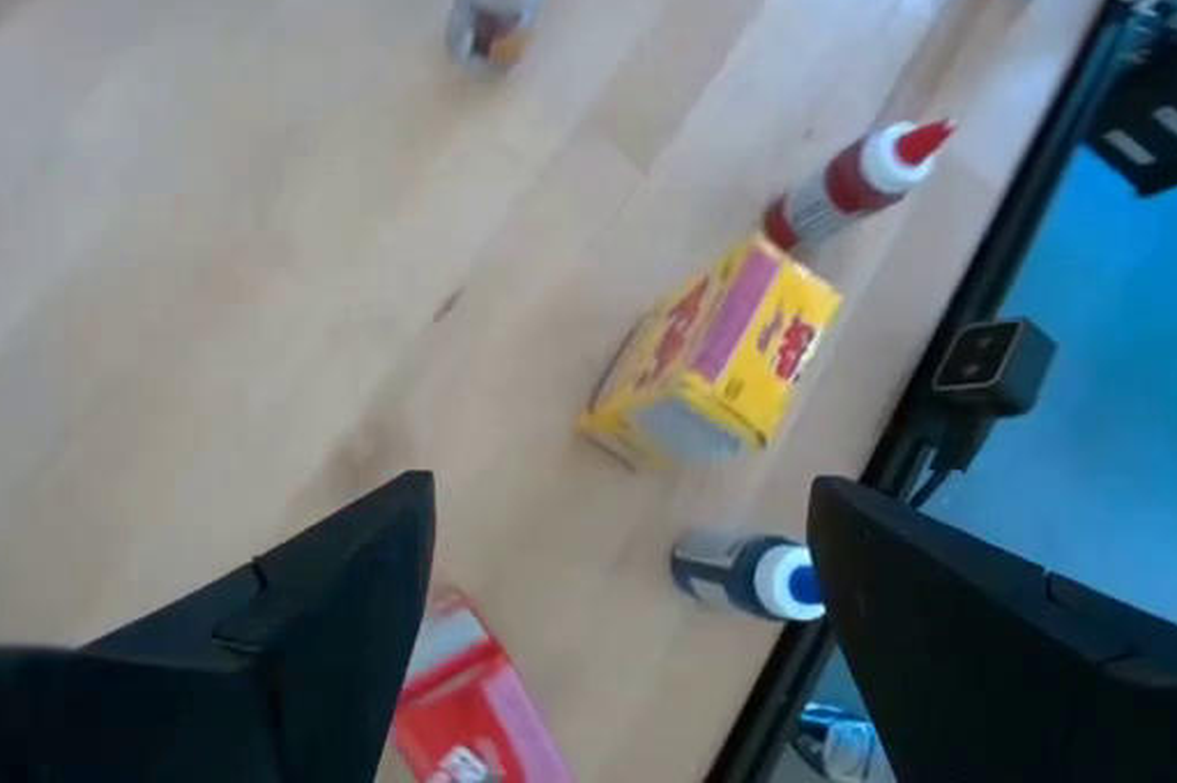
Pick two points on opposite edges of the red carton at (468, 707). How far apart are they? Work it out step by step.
True size ≈ 4.0 cm
Opposite edges: (397, 745), (519, 681)
Apparent size = √((519 - 397)² + (745 - 681)²) = 138 px
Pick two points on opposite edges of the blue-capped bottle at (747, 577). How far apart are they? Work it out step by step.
True size ≈ 3.1 cm
Opposite edges: (744, 612), (752, 534)
Apparent size = √((752 - 744)² + (612 - 534)²) = 78 px
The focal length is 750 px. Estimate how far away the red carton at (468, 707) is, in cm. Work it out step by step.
Distance = focal length · true size / apparent size = 750 · 4.0 / 138 = 21.7 cm
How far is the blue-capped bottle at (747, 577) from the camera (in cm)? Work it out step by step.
Distance = focal length · true size / apparent size = 750 · 3.1 / 78 = 29.8 cm
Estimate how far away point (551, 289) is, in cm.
37.9
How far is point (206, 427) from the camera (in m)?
0.33
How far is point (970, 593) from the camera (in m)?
0.07
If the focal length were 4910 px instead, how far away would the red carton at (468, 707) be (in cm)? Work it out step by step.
Distance = focal length · true size / apparent size = 4910 · 4.0 / 138 = 142.3 cm
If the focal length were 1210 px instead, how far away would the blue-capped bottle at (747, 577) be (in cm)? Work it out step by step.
Distance = focal length · true size / apparent size = 1210 · 3.1 / 78 = 48.1 cm
